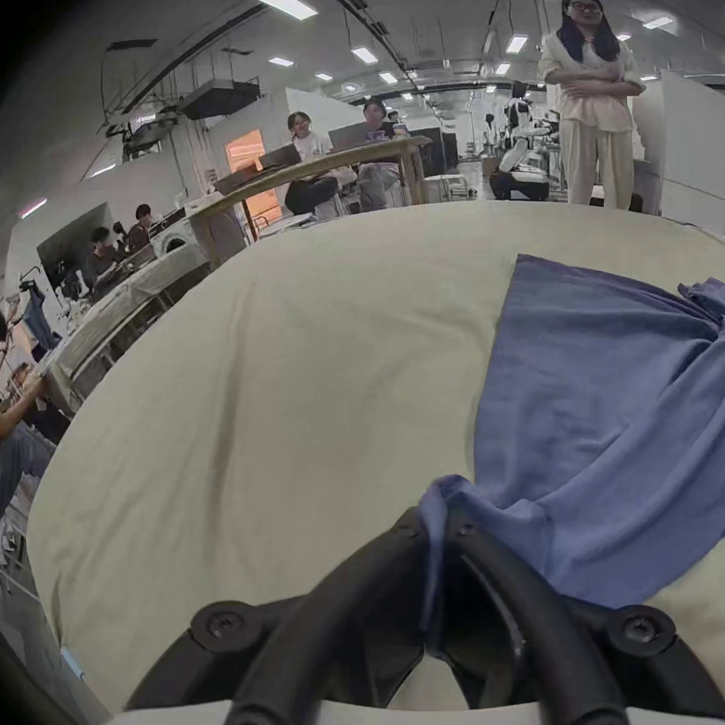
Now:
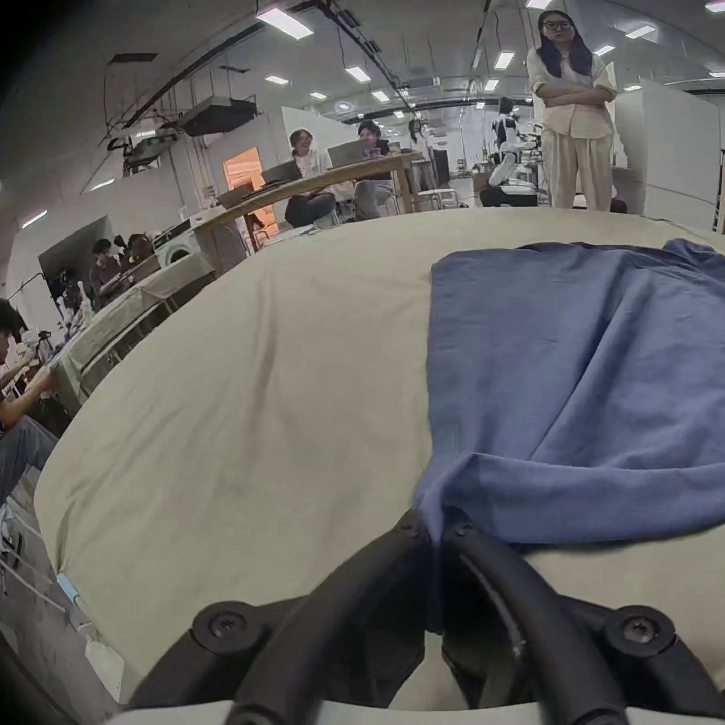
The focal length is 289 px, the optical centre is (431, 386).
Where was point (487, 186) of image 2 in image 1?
[497, 171]
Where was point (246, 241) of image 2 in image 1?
[244, 228]
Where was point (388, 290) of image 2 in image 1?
[378, 334]
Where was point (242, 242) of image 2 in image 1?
[241, 229]
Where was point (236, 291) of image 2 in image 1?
[214, 305]
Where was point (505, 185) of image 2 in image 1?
[516, 171]
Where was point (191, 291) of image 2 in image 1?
[182, 287]
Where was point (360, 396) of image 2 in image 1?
[334, 541]
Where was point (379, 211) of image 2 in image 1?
[386, 197]
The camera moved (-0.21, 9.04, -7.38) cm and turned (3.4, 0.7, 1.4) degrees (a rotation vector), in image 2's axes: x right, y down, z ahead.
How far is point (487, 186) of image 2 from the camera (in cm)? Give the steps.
In image 1: (497, 171)
Lens distortion: too large to triangulate
Estimated depth ≈ 298.4 cm
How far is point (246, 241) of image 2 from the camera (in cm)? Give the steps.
In image 1: (244, 228)
Lens distortion: too large to triangulate
Estimated depth ≈ 215.6 cm
